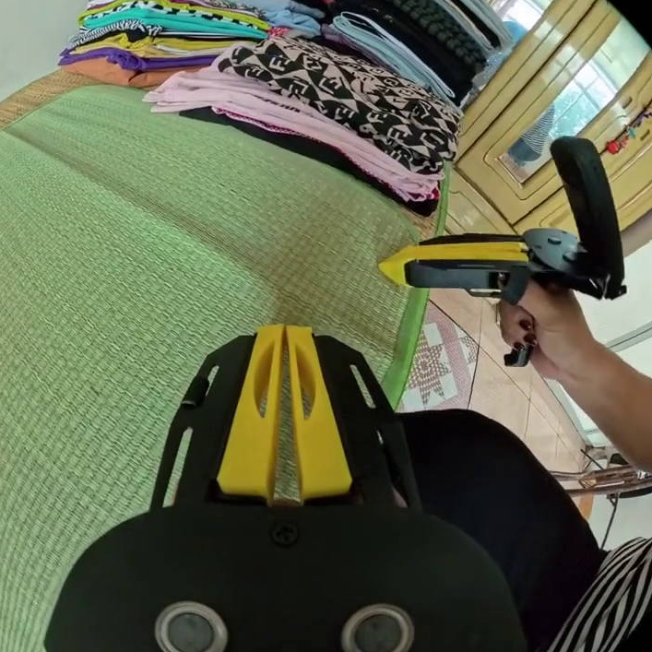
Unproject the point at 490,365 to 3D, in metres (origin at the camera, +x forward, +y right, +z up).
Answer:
(1.132, 0.807, -0.180)

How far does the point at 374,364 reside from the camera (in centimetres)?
20.2

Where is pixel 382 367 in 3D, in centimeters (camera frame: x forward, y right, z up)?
(20.4, 4.5, -3.2)

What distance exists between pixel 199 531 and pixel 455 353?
1.131 meters

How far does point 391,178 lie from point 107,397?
0.347m

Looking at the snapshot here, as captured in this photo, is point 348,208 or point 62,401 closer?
point 62,401

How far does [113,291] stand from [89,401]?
80 millimetres

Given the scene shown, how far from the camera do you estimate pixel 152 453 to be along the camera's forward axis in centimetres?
12.2

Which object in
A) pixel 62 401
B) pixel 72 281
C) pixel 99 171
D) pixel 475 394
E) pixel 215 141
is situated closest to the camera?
pixel 62 401

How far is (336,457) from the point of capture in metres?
0.068

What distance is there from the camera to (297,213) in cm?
23.3

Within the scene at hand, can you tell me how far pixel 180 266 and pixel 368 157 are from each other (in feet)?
0.794

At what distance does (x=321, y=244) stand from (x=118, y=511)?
0.257 m

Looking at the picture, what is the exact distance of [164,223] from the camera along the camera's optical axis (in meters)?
0.177

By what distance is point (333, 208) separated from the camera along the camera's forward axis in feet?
0.834

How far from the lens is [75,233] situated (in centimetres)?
14.4

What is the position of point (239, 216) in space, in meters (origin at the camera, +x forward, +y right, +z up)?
(0.208, -0.073, 0.097)

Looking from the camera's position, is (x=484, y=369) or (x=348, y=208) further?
(x=484, y=369)

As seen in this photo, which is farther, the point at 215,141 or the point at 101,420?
the point at 215,141

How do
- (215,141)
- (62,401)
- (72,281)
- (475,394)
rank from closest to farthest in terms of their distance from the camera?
(62,401) → (72,281) → (215,141) → (475,394)

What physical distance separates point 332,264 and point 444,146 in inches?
7.98

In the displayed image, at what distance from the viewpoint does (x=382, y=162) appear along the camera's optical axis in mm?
270

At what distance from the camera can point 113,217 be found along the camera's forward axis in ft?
0.532
